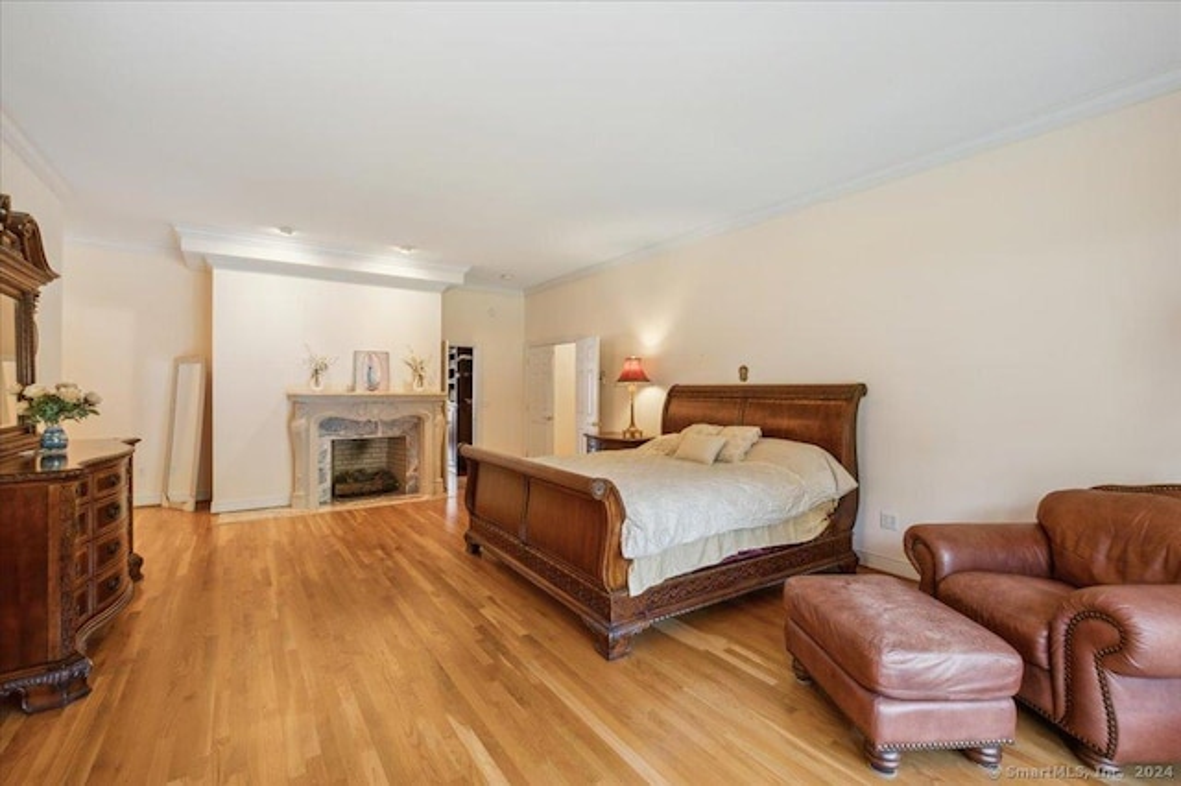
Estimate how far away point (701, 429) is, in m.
4.28
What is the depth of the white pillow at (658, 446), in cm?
440.2
